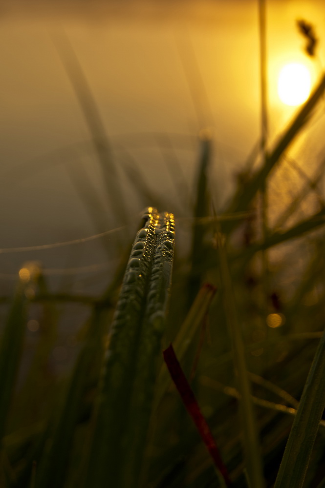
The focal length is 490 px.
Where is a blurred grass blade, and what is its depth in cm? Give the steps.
Pixel: (91, 122)
Edges: (60, 29), (125, 222)
Span in pixels = √((125 − 60)² + (222 − 29)²) = 204 px
Physical span ≈ 12.7 cm
Depth = focal length × physical span ÷ span in pixels = 490 × 12.7 ÷ 204 = 30.5 cm
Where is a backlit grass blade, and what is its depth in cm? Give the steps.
Pixel: (197, 216)
Edges: (189, 305), (205, 131)
Span in pixels = √((205 − 189)² + (305 − 131)²) = 175 px
Physical span ≈ 7.1 cm
Depth = focal length × physical span ÷ span in pixels = 490 × 7.1 ÷ 175 = 19.9 cm
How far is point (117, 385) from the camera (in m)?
0.104
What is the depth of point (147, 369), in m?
0.104
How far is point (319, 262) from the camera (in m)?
0.232
